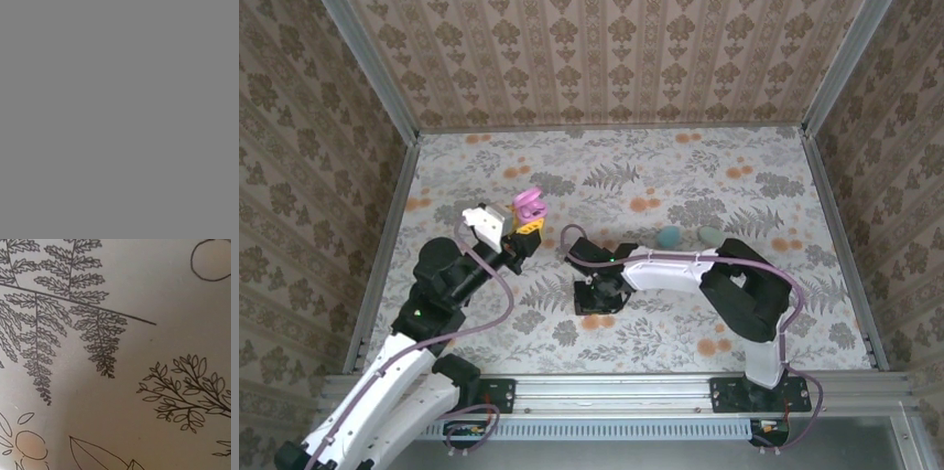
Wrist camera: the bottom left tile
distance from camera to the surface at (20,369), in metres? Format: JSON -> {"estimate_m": 0.081}
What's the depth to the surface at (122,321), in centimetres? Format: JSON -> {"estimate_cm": 7.1}
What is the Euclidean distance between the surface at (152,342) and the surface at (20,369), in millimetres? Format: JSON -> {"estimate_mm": 35}
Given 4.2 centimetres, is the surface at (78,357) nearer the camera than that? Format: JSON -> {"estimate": false}
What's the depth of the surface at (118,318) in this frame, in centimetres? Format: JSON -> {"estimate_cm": 7.1}
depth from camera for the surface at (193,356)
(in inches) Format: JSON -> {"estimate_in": 2.8}
